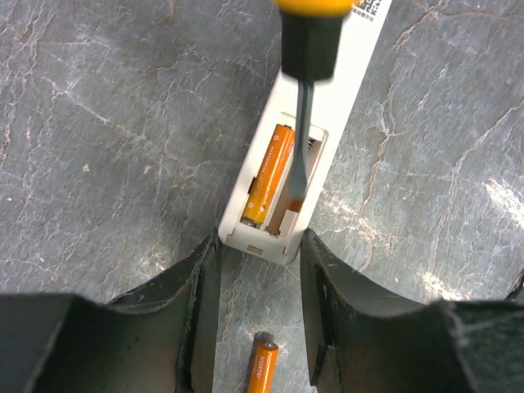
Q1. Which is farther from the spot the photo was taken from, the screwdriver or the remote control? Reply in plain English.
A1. Probably the remote control.

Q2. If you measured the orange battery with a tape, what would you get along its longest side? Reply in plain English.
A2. I make the orange battery about 43 mm.

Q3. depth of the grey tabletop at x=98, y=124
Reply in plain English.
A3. Roughly 142 mm from the viewpoint.

